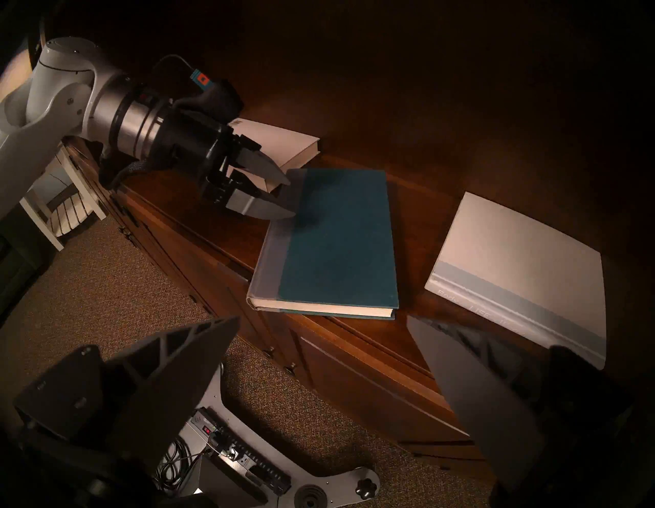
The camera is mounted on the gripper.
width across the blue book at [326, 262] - 15.8 cm.
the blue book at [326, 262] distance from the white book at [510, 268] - 22.8 cm.
